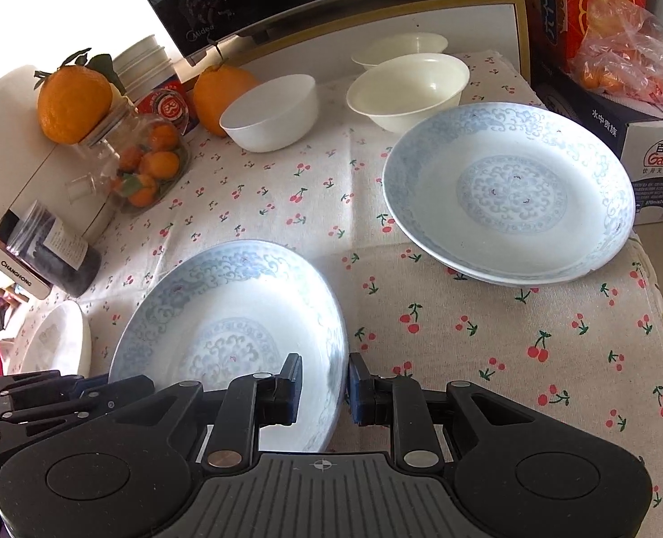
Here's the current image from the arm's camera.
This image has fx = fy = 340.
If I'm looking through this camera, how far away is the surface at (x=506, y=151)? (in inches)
9.2in.
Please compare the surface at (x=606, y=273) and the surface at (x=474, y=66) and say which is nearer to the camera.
The surface at (x=606, y=273).
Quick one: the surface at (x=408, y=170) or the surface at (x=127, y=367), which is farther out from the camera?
The surface at (x=408, y=170).
